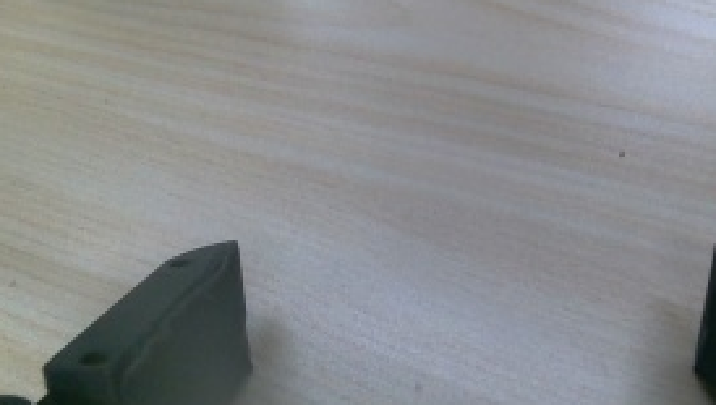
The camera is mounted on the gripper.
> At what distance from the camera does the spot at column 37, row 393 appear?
5.2 in
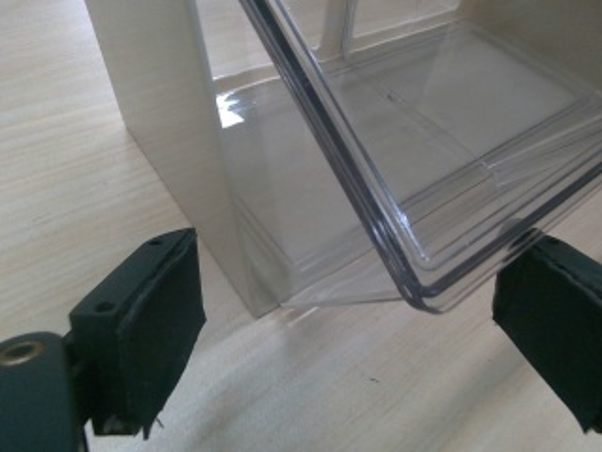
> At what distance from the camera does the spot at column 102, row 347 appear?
2.5 in
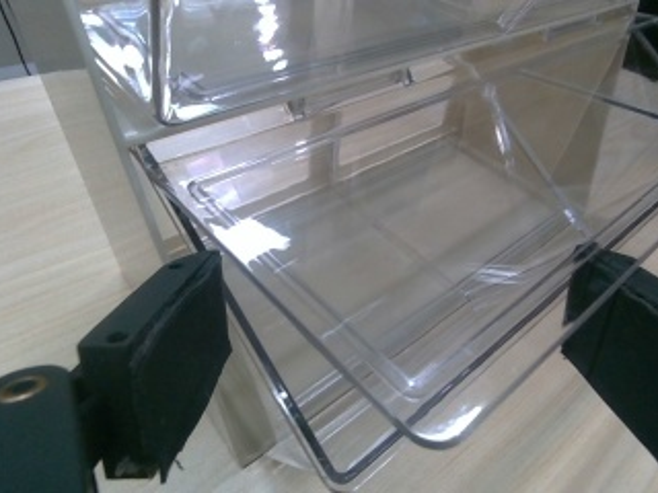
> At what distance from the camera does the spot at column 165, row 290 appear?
3.1 in
